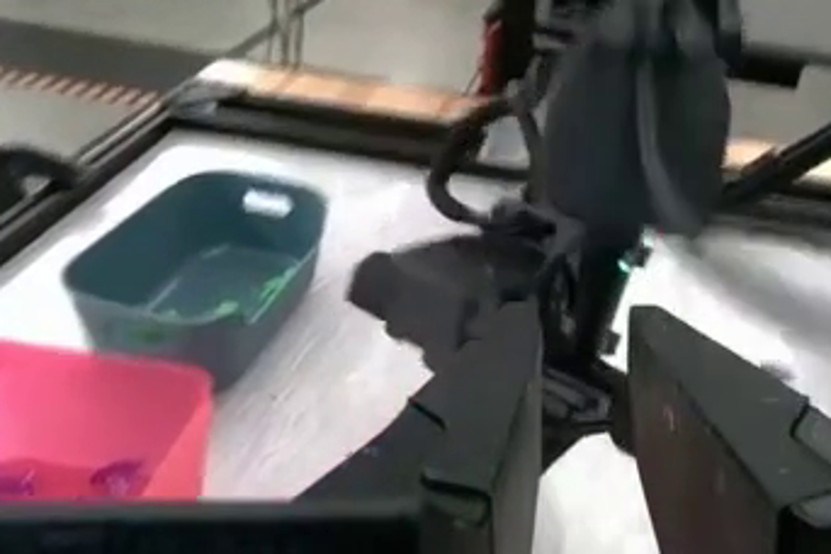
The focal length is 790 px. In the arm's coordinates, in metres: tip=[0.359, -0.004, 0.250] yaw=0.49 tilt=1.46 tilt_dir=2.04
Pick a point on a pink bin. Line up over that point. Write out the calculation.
Pink bin: at (3, 399)
Spot straight below the gripper: below the picture
Offset right in the picture ≈ -0.226 m
Offset up in the picture ≈ 0.197 m
Picture right, in the arm's axes = (cos(yaw), sin(yaw)) = (cos(0.49), sin(0.49)) = (0.882, 0.471)
Picture up, in the arm's axes = (-sin(yaw), cos(yaw)) = (-0.471, 0.882)
Move = offset right * picture right + offset up * picture up = -0.226 * (0.882, 0.471) + 0.197 * (-0.471, 0.882) = (-0.292, 0.067) m
Goal = tip + move = (0.359, -0.004) + (-0.292, 0.067) = (0.067, 0.063) m
Distance to move = sqrt((-0.292)^2 + 0.067^2) = 0.300 m
Already lined up (within 0.02 m)? 0.300 >= 0.02, so no
